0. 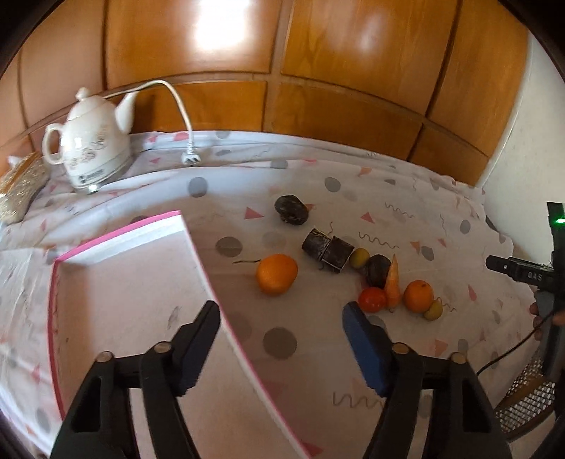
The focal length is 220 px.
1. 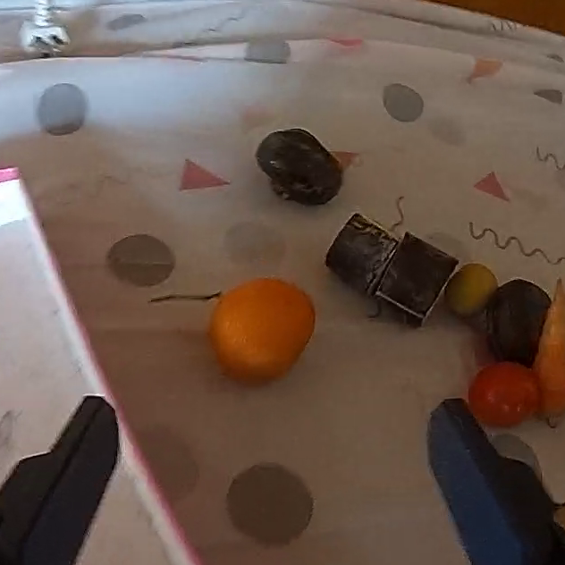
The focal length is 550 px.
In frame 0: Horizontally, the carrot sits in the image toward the right.
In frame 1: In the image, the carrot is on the right.
